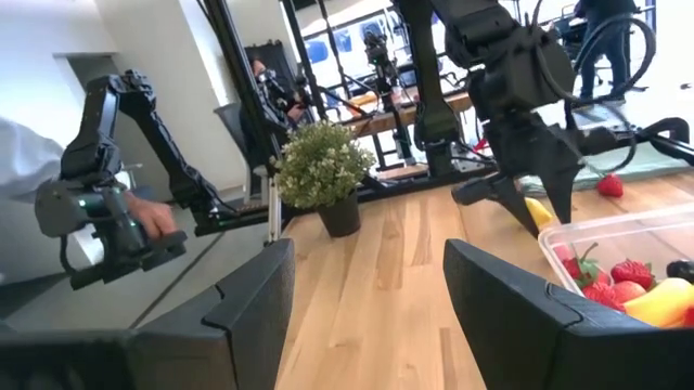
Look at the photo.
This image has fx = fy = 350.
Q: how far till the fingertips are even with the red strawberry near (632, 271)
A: 19.8 centimetres ahead.
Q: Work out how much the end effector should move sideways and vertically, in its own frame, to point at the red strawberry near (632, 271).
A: It's 27.0 centimetres to the right and 13.5 centimetres down in the gripper's frame.
